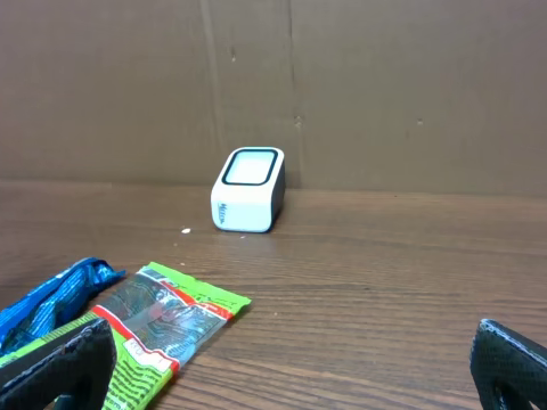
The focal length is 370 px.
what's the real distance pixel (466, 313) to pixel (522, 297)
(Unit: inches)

Around 2.6 in, point to point.

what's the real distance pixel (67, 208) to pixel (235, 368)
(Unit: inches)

Around 20.0 in, point to point.

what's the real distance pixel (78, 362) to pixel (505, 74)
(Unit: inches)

Around 23.9 in, point to point.

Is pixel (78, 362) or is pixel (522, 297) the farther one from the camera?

Looks like pixel (522, 297).

